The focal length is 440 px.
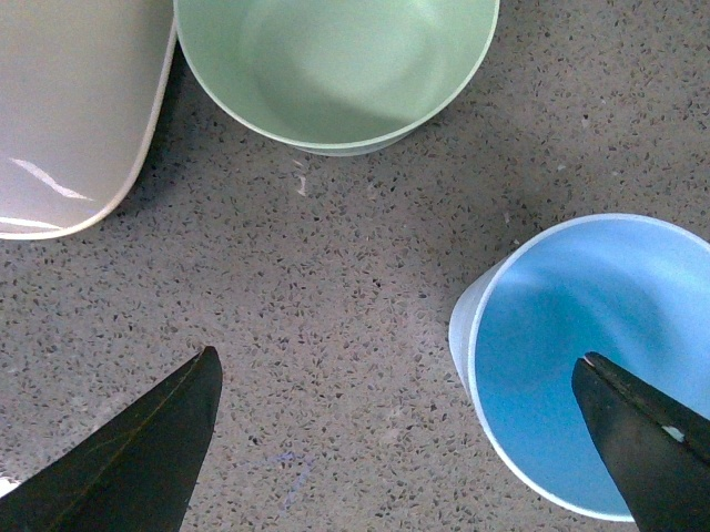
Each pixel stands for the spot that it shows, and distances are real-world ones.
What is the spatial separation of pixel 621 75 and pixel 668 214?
0.223 feet

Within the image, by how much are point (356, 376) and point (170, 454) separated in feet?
0.400

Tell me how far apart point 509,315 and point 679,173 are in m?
0.103

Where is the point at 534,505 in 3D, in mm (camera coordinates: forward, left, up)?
(188, -77, -100)

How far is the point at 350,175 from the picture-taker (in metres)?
0.202

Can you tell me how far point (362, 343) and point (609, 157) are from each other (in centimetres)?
14.1

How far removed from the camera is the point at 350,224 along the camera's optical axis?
200mm

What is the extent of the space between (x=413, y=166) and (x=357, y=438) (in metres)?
0.123

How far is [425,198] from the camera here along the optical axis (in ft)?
0.658

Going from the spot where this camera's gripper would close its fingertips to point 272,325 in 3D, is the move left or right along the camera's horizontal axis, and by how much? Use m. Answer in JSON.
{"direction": "left", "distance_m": 0.045}

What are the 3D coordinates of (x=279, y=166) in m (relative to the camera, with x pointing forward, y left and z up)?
(0.203, 0.035, 0.048)

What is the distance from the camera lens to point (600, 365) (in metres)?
0.093

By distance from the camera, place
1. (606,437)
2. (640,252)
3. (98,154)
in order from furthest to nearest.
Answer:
(98,154)
(640,252)
(606,437)

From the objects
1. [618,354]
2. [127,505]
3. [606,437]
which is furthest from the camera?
[618,354]

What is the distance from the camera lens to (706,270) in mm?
117

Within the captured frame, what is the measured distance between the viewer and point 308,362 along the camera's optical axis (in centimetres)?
19.5

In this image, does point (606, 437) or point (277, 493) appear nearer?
point (606, 437)

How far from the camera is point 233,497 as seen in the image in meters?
0.191

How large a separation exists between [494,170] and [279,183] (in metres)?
0.098

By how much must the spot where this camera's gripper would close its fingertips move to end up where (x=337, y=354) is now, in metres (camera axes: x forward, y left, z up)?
(0.094, 0.016, -0.015)

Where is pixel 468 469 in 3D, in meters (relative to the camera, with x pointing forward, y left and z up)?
(0.190, -0.049, -0.085)

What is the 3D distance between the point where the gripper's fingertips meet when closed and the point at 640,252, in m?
0.086

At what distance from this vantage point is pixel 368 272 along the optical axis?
0.198m

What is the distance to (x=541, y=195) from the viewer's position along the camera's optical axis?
200 mm

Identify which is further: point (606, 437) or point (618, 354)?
point (618, 354)

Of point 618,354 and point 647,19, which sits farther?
point 647,19

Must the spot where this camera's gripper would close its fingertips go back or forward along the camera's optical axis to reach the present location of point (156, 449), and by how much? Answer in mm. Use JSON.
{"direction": "back", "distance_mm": 28}
